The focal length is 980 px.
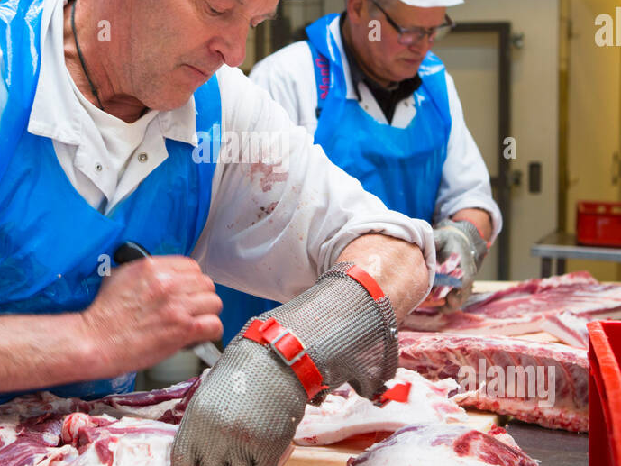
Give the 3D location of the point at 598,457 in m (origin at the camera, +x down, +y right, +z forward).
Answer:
(0.31, 0.40, 1.42)

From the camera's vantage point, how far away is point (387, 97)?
328 cm

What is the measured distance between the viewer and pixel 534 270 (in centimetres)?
730

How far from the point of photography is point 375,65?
10.7ft

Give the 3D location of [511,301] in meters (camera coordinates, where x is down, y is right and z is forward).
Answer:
(0.19, 0.57, 2.84)

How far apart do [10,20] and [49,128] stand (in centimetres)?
22

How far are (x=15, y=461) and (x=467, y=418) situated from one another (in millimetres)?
894

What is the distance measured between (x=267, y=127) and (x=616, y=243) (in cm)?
392

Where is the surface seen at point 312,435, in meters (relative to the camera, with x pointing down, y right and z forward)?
(0.37, 0.00, 1.82)

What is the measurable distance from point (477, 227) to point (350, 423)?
148 centimetres

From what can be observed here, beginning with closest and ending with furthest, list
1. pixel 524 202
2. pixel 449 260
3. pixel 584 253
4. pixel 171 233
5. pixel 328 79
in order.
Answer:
pixel 171 233, pixel 449 260, pixel 328 79, pixel 584 253, pixel 524 202

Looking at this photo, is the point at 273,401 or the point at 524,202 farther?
the point at 524,202

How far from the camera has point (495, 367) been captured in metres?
2.20

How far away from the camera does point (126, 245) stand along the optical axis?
5.24 ft

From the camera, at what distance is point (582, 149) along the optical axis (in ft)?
24.8

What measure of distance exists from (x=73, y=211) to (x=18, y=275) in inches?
5.3

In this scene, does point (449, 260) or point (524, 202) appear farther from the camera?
point (524, 202)

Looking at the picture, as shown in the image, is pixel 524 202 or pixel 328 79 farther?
pixel 524 202

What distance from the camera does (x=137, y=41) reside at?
162 cm

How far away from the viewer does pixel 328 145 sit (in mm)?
3136

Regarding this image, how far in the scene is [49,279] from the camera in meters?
1.57

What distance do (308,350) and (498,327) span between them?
3.82 feet

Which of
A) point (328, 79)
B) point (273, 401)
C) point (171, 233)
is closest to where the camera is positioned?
point (273, 401)
